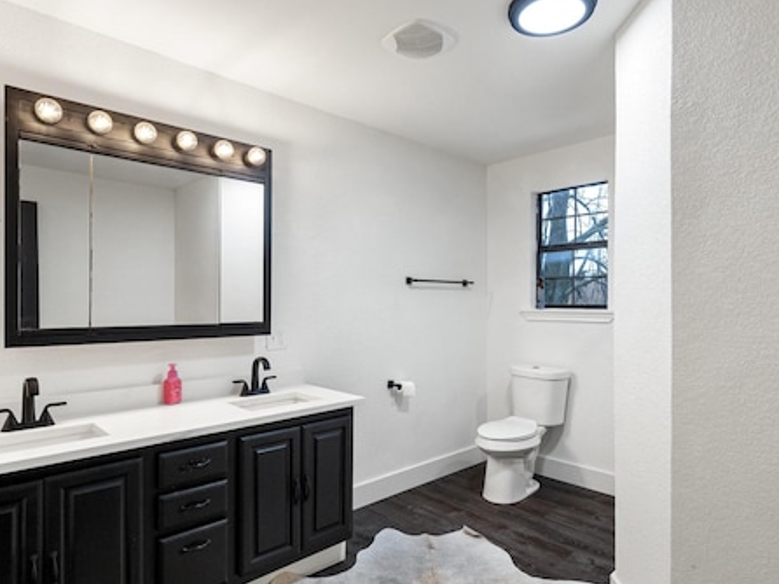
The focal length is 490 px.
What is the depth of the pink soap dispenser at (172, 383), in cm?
225.5
